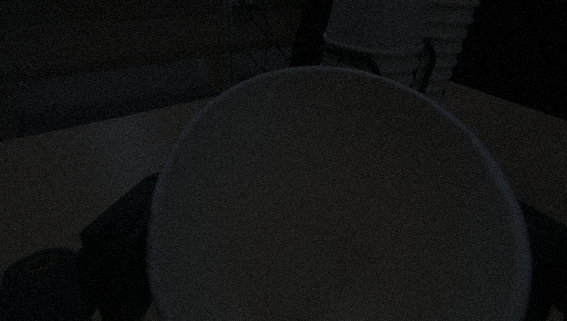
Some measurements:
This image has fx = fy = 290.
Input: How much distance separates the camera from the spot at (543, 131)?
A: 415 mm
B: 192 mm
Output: A
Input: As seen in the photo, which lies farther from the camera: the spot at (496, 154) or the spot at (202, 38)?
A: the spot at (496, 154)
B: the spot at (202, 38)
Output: B
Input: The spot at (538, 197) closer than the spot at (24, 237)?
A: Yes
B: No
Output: B
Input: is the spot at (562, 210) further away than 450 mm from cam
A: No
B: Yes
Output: A
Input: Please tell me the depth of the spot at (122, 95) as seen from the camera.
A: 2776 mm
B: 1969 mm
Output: B
